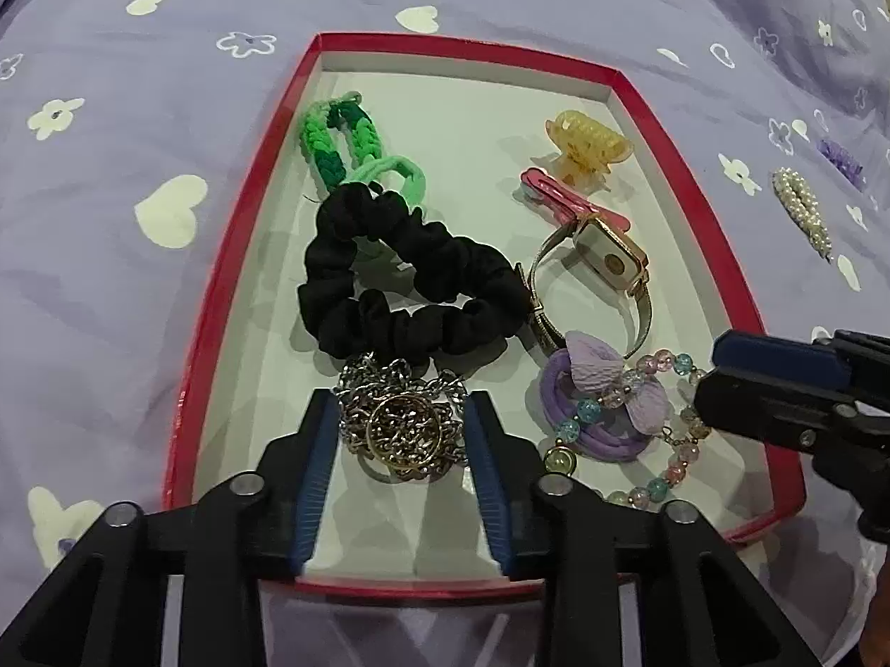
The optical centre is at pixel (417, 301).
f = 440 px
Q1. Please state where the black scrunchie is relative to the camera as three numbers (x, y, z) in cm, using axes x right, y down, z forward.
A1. 1.9, -1.0, 15.4

